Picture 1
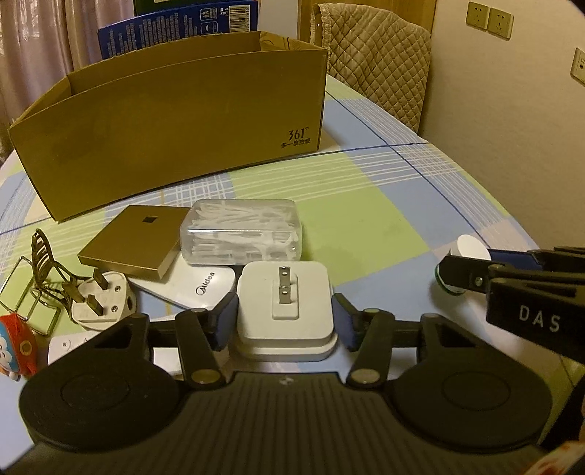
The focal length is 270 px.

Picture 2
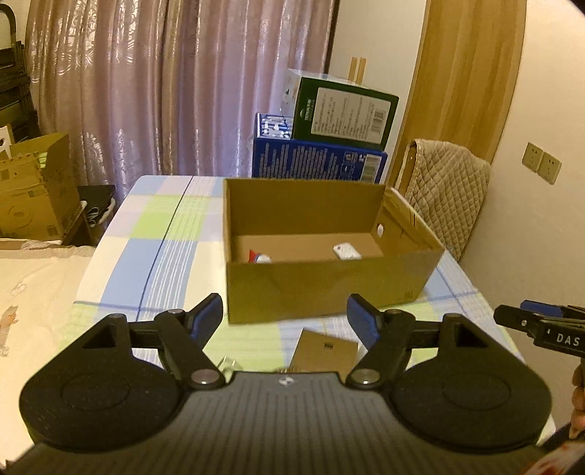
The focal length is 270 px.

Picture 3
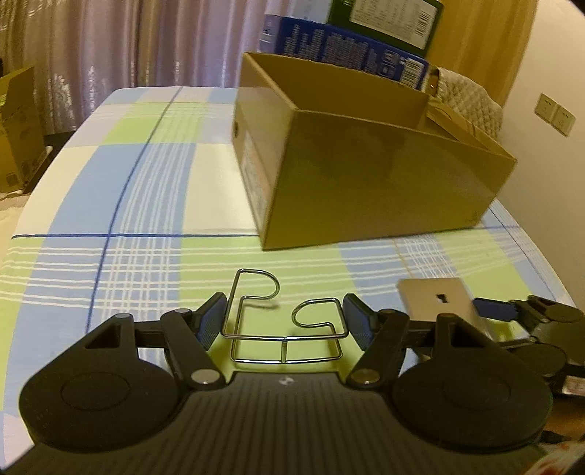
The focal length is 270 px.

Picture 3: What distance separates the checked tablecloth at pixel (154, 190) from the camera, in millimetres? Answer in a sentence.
I'd estimate 267 mm.
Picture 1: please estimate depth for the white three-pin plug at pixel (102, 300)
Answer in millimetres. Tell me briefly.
Roughly 157 mm.
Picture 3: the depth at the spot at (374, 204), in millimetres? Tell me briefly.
Roughly 234 mm from the viewpoint.
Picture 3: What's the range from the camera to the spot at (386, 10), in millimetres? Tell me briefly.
Depth: 309 mm.
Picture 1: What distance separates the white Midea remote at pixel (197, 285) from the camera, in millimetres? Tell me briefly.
Close to 178 mm.
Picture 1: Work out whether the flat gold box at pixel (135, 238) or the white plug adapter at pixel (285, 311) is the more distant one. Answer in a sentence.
My answer is the flat gold box.
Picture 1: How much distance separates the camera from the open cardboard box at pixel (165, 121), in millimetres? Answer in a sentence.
The depth is 220 mm.
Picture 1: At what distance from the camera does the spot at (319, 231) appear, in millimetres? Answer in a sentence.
It's about 238 mm away.
